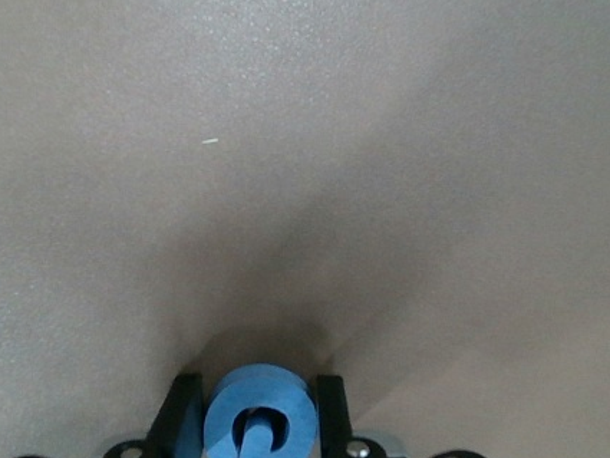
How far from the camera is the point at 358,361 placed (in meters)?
0.161

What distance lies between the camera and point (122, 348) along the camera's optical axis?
15.4 centimetres

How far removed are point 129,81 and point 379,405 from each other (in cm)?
11.4

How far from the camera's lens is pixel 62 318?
0.151 meters

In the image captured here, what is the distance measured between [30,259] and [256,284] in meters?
0.061

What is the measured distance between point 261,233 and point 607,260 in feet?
0.330

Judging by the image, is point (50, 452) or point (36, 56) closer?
point (36, 56)

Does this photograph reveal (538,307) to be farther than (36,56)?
Yes

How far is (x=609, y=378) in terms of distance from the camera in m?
0.170

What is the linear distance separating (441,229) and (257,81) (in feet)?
0.212

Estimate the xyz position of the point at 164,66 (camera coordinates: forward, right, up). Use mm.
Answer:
(141, -36, 42)

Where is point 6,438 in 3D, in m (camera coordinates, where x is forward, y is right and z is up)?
(0.156, -0.084, -0.059)

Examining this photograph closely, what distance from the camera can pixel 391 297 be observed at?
0.520 ft

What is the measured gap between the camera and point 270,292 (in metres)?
0.155

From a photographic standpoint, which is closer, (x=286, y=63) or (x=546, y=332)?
(x=286, y=63)

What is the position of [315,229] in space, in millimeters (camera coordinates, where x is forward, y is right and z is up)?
(153, 3, 0)

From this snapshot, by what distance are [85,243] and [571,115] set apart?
137mm

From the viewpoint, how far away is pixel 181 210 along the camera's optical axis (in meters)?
0.148

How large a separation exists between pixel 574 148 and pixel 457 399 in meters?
0.080

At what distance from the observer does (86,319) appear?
152 millimetres

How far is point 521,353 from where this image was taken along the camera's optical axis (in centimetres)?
16.5
